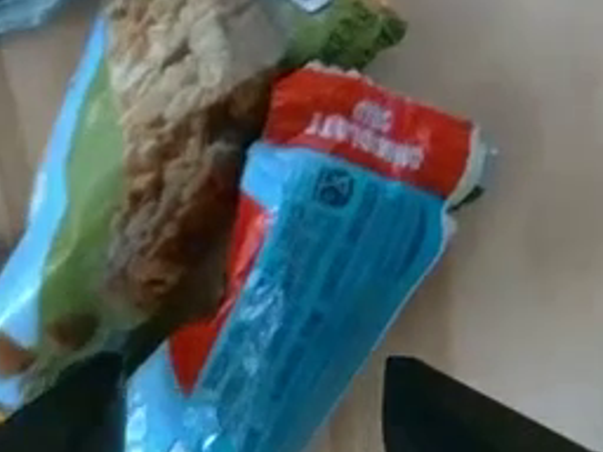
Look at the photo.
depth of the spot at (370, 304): 108 mm.
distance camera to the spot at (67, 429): 77 mm.
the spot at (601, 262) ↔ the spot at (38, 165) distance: 89 mm.
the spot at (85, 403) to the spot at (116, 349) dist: 27 mm.
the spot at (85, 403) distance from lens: 84 mm.
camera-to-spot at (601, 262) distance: 125 mm.
